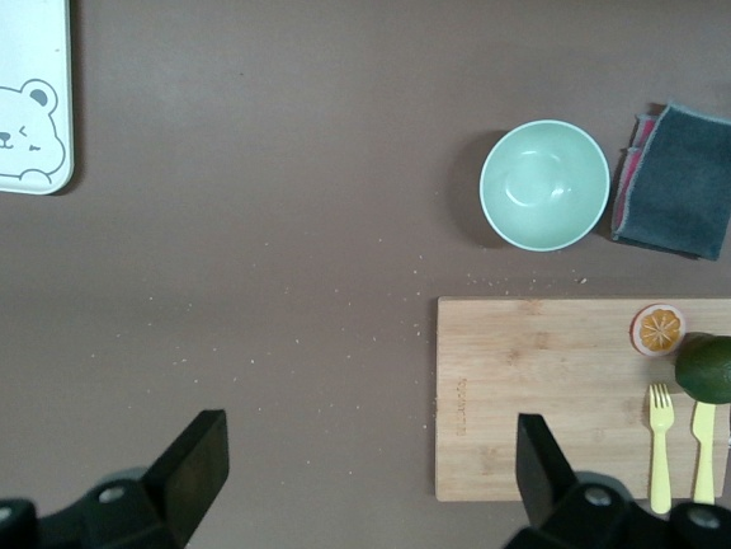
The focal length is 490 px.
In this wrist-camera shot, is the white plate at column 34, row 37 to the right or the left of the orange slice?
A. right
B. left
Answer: B.
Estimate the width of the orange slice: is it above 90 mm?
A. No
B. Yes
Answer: A.
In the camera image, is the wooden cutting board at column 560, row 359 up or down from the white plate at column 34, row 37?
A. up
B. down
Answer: B.
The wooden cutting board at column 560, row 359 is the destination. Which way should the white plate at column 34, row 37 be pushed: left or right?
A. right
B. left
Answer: A.
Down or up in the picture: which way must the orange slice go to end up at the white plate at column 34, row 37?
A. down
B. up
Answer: B.
